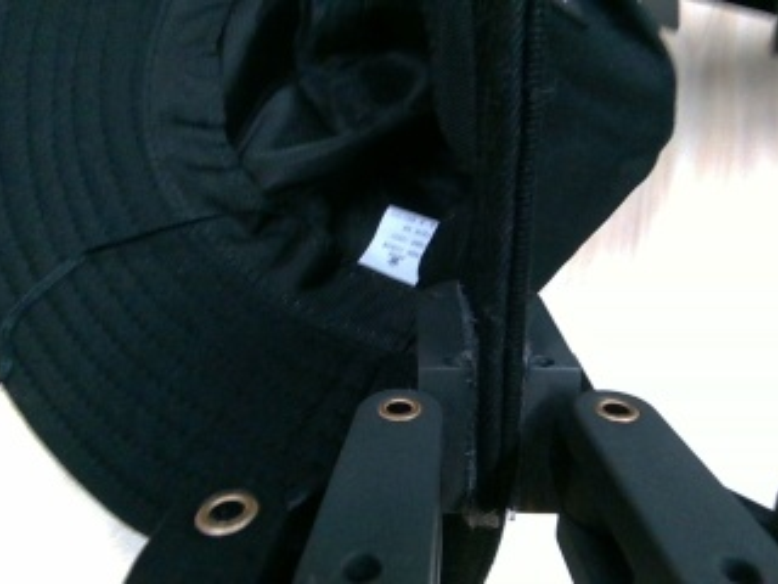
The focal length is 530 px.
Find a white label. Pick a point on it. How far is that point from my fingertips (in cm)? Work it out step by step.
Where the fingertips would meet: at (475, 322), depth ≈ 11.2 cm
White label: at (397, 244), depth ≈ 18.7 cm
Forward = object depth − fingertip depth = 18.7 − 11.2 = 7.5 cm
Right of the fingertips ≈ -2.1 cm
Down from the fingertips ≈ -2.3 cm
Total distance = √(forward² + right² + down²) = √(7.5² + (-2.1)² + (-2.3)²) = 8.1 cm
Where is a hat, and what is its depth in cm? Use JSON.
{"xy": [156, 244], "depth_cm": 17.6}
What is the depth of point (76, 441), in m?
0.142
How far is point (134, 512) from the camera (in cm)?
13.2
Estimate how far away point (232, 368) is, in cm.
15.8
